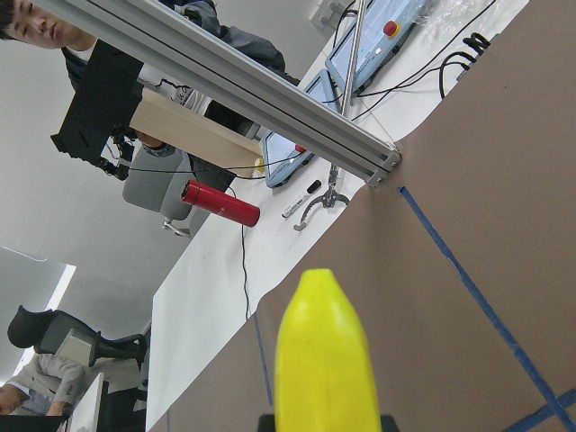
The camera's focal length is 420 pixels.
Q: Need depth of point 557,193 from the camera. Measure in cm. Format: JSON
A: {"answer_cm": 43.1}
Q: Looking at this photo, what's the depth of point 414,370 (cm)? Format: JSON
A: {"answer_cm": 49.8}
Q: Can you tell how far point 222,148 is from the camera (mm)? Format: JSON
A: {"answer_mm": 1271}
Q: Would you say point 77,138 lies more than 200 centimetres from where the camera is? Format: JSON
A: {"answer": false}
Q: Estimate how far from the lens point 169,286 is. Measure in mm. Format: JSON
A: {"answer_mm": 1632}
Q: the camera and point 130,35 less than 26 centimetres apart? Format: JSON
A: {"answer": false}
